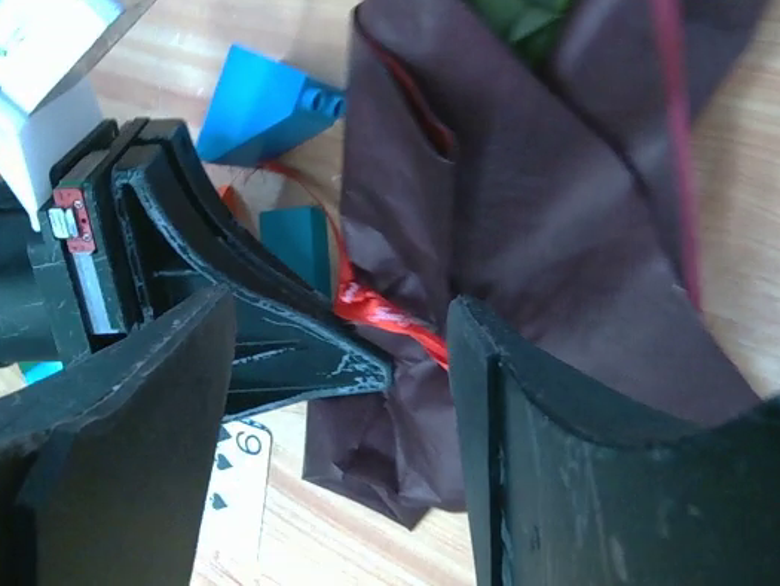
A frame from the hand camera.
Prompt: If a banner gradually covered the image from the bottom up, which of the white card seen at <245, 440> or the bright blue plastic toy block seen at <271, 109> would be hidden first?
Response: the white card

Prompt: Taking min over x of the image's centre point and the bright blue plastic toy block seen at <271, 109>, which would be picked, the object or the centre?
Response: the object

Prompt: Would a gripper starting at the left edge of the image have less or more risk of hitting the white card seen at <245, 440> than one at the right edge?
Response: more

